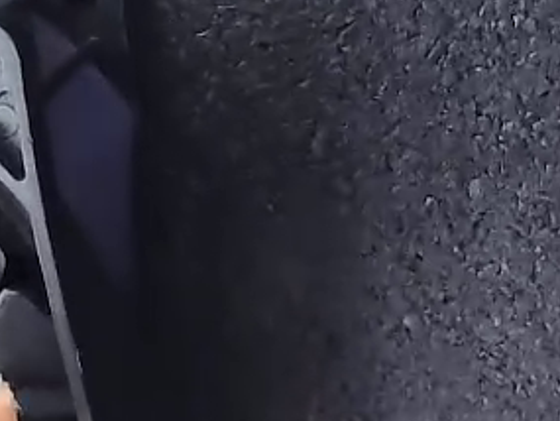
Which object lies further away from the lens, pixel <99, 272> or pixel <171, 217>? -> pixel <171, 217>
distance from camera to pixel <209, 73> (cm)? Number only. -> 12.3
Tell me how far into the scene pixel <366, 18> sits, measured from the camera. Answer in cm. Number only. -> 11.8
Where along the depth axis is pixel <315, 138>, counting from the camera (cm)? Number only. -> 12.4
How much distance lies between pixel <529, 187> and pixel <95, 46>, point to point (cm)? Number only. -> 5.1
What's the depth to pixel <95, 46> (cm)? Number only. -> 11.2
